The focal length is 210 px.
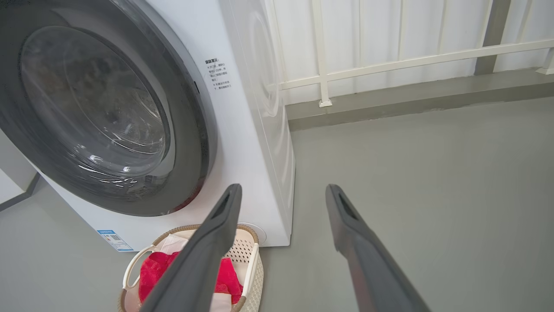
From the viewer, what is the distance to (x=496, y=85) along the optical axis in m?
1.035

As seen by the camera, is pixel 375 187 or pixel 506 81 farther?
pixel 506 81

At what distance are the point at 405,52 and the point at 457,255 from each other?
3.731ft

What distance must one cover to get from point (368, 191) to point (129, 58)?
28.79 inches

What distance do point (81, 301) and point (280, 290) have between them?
0.619 meters

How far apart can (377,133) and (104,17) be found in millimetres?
1061

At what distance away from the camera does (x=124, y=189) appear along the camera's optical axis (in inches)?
19.20

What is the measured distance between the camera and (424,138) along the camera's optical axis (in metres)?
0.924

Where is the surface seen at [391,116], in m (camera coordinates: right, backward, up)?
(0.631, -1.153, 0.308)

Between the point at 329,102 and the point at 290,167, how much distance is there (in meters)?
0.654

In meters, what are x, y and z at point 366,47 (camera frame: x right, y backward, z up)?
(0.511, -1.180, 0.701)

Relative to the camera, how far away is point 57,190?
568 mm

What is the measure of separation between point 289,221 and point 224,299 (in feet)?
0.874

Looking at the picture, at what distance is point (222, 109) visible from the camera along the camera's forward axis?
1.245 ft

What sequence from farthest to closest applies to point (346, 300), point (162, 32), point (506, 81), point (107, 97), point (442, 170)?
point (506, 81) > point (442, 170) > point (346, 300) > point (107, 97) > point (162, 32)

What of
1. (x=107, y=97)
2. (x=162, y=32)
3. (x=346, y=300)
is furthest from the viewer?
(x=346, y=300)

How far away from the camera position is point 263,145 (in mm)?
438

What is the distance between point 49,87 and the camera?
1.375 ft

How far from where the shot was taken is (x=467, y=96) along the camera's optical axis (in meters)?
1.043

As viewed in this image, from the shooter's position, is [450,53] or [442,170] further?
[450,53]

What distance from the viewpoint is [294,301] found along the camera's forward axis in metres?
0.505

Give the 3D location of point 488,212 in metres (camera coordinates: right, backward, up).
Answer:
(0.596, -0.570, -0.112)

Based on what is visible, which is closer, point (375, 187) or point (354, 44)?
point (375, 187)
